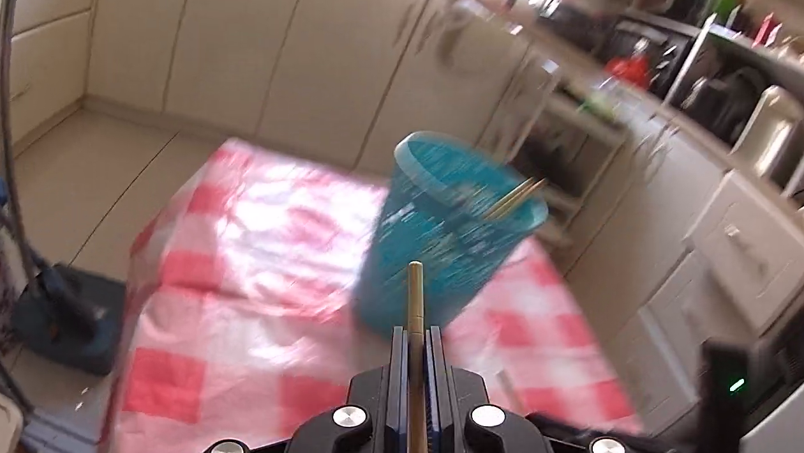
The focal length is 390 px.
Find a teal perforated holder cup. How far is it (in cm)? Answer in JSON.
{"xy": [444, 225], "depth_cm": 27.7}
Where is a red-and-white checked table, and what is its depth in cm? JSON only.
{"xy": [259, 284], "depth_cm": 33.2}
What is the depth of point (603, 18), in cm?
128.7
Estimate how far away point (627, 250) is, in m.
1.069
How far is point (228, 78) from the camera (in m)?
1.116
